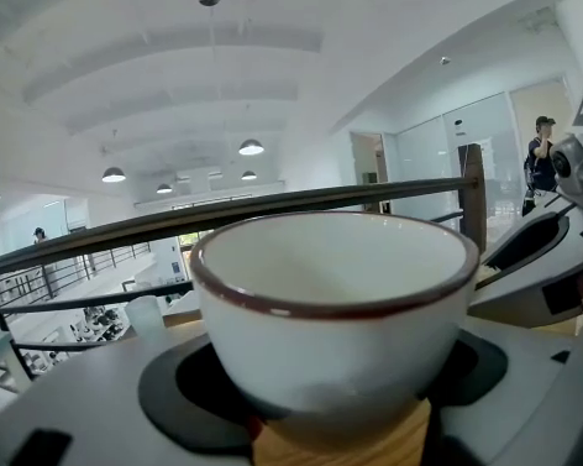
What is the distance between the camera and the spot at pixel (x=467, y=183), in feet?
around 3.0 feet

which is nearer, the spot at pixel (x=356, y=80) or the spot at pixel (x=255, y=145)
the spot at pixel (x=356, y=80)

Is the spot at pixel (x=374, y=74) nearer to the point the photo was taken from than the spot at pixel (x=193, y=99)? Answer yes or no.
yes

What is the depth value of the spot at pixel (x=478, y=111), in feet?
around 6.0 feet

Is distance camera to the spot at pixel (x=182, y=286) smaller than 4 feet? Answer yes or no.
yes

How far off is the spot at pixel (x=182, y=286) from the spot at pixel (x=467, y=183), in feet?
around 5.5 feet

